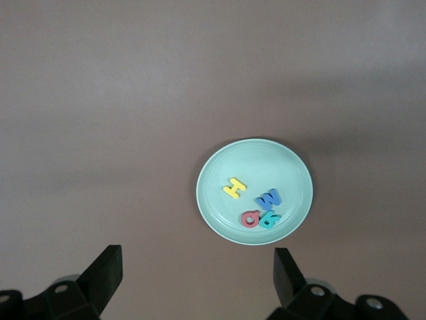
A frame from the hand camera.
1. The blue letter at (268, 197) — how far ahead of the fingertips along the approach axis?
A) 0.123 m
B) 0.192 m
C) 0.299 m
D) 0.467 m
C
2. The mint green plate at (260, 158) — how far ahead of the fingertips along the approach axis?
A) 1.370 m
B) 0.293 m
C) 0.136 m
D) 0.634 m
B
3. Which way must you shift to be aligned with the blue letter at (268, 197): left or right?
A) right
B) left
A
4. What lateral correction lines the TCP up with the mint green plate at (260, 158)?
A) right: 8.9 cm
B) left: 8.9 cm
A
